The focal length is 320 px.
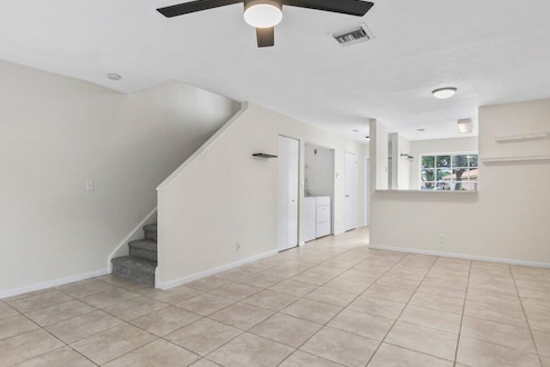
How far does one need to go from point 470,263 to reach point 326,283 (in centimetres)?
260

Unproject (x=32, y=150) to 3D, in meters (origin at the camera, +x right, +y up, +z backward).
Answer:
(-2.68, 0.37, -3.41)

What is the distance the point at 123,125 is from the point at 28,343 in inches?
112

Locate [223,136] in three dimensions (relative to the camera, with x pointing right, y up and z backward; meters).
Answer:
(-0.72, 0.66, -4.35)

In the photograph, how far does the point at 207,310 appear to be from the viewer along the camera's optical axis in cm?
303

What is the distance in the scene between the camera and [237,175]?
4.61m

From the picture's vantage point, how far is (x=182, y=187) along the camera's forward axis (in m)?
3.79

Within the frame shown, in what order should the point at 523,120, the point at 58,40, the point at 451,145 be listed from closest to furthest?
the point at 58,40, the point at 523,120, the point at 451,145

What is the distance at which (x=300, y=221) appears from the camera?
6.14 metres

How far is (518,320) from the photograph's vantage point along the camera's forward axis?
288 cm

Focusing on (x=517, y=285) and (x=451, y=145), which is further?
(x=451, y=145)

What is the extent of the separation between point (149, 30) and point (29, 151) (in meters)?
2.07

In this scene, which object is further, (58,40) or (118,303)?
(118,303)

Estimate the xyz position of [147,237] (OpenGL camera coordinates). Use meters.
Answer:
(-1.88, -0.79, -4.62)

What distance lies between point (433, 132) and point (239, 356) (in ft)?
22.7

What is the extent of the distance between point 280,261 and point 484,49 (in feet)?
12.0

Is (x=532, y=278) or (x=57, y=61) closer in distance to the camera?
(x=57, y=61)

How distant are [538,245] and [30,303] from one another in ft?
21.3

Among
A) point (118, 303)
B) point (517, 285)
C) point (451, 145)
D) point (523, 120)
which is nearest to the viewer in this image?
point (118, 303)

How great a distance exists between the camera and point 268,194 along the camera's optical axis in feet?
17.2

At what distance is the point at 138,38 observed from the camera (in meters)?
2.68

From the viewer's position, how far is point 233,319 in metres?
2.84

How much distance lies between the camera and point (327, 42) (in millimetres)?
2812
